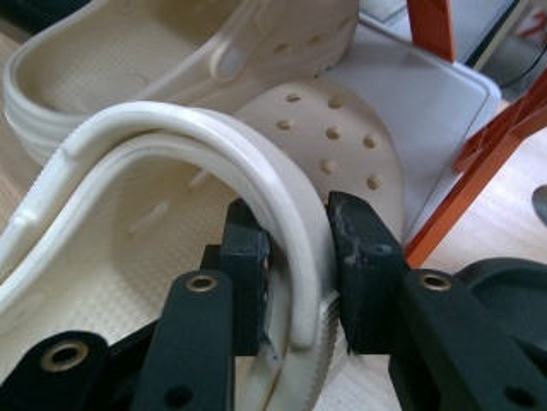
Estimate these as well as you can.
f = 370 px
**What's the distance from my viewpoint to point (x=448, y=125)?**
27.1 cm

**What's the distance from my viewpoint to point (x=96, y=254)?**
13.3 cm

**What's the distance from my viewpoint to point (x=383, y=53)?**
30.8 cm

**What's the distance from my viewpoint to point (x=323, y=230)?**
9.2 cm

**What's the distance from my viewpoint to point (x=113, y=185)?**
10.4 cm

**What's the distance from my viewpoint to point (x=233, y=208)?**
9.9 cm

